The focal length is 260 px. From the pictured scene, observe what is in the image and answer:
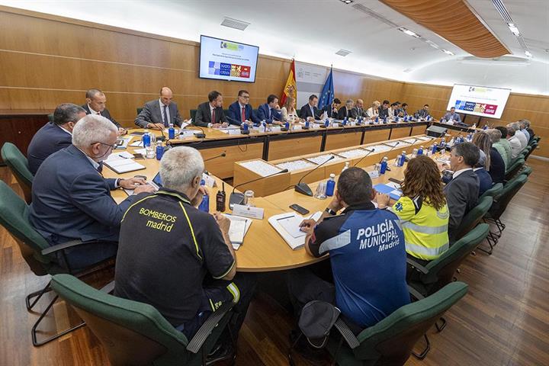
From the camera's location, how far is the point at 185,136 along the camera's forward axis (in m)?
3.52

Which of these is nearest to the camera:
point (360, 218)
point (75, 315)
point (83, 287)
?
point (83, 287)

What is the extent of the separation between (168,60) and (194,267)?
17.7ft

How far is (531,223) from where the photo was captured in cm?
397

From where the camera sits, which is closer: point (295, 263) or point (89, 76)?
point (295, 263)

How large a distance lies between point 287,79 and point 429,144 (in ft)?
13.9

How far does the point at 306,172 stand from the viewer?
9.72 feet

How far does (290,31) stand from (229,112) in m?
2.82

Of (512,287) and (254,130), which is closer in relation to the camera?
(512,287)

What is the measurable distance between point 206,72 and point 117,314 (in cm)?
589

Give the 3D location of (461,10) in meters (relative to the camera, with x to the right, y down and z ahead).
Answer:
(2.87, -2.64, 4.05)

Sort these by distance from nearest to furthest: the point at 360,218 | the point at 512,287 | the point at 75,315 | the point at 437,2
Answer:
the point at 360,218 < the point at 75,315 < the point at 512,287 < the point at 437,2

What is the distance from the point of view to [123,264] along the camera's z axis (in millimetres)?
1053

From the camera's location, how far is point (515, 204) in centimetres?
470

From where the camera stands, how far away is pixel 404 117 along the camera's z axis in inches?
346

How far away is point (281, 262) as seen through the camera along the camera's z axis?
143 cm

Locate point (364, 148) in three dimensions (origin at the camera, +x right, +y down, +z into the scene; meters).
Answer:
(1.43, -0.55, 4.23)

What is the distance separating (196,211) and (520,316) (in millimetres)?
2835

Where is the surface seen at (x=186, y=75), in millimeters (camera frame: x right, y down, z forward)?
(-1886, -2294, 5672)

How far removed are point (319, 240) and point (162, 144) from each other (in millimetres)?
2283

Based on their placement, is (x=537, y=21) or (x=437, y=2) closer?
(x=437, y=2)

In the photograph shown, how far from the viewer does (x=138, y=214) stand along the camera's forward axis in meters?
1.06

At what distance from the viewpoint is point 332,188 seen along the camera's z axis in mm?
2307
